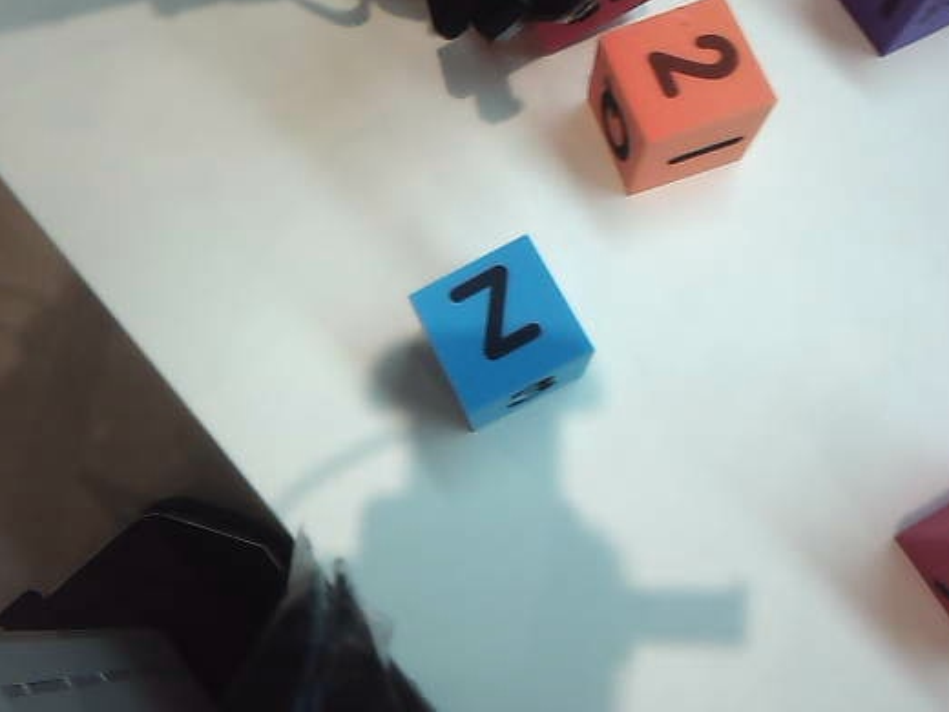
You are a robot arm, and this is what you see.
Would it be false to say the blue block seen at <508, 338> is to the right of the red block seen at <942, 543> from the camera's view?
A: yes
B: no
A
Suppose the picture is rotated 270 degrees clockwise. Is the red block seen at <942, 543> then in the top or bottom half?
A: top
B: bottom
A
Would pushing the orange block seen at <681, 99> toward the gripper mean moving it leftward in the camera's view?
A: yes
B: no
A
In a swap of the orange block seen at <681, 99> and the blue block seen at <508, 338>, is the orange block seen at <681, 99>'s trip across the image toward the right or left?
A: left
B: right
A
